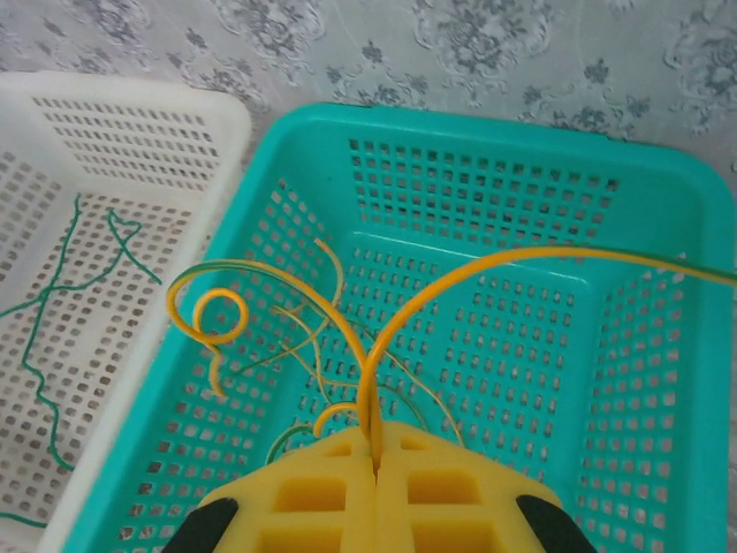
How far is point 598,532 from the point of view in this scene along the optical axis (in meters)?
0.229

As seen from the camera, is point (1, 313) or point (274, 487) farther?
point (1, 313)

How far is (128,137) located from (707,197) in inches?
15.65

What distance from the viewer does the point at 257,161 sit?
0.279 metres

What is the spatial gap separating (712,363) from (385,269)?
0.210m

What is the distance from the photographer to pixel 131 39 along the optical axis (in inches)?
11.58

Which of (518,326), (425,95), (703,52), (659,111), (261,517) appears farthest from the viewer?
(518,326)

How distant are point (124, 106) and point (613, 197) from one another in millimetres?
343

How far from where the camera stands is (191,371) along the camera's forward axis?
244 mm

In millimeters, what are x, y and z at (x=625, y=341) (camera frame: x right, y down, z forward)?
(148, 37, 258)

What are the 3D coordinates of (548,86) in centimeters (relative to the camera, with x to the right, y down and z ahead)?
(9.4, -10.0, 23.4)

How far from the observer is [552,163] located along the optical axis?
256 mm

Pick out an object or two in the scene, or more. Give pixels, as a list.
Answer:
- yellow cable [553, 252]

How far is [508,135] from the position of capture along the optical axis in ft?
0.846

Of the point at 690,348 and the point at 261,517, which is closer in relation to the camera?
the point at 261,517

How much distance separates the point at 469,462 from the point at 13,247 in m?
0.460

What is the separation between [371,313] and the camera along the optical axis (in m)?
0.337

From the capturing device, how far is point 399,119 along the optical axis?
27.5cm
